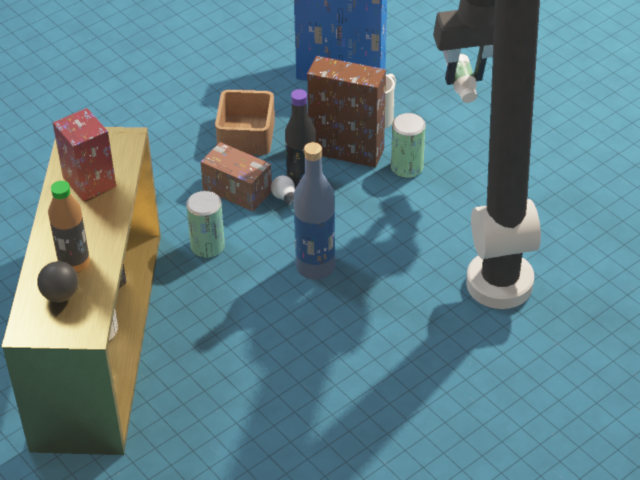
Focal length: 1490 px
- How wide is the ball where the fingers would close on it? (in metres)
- 0.06 metres
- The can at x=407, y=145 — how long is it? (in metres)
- 0.13 metres
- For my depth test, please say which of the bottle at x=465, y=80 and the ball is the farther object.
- the bottle
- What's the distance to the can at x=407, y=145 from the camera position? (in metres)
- 2.97 metres
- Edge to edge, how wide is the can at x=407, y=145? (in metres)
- 0.06 metres
